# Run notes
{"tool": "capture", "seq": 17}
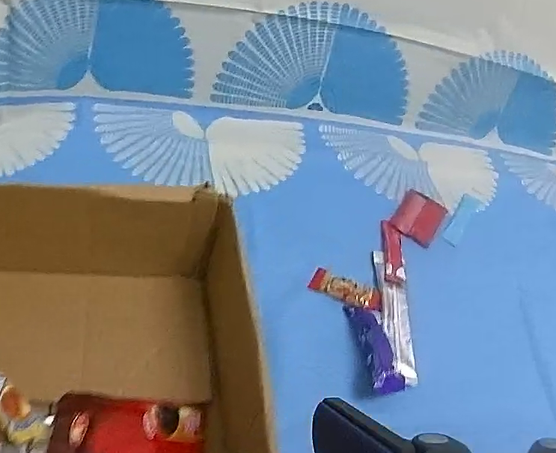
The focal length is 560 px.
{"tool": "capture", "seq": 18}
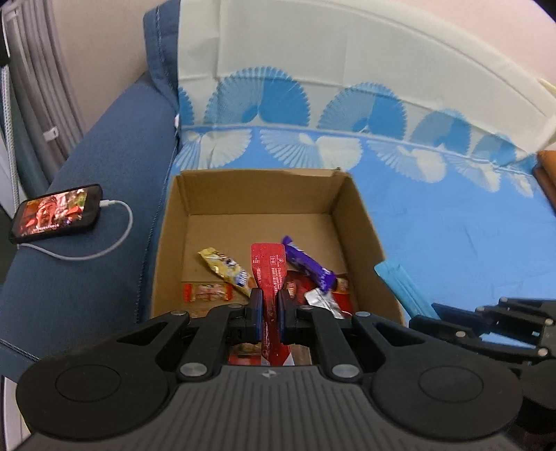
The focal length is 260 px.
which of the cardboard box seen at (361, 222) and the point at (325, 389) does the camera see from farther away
cardboard box seen at (361, 222)
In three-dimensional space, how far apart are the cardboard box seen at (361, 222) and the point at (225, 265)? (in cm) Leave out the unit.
21.0
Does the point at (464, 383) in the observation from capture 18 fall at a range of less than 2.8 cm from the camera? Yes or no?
No
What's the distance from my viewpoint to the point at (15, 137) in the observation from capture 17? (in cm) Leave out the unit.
63.2
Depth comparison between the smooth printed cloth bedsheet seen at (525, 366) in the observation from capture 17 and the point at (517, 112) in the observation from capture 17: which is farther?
point at (517, 112) in the observation from capture 17
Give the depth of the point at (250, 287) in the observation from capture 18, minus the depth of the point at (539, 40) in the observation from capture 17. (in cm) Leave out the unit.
-38.6
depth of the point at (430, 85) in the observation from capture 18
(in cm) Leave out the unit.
54.4
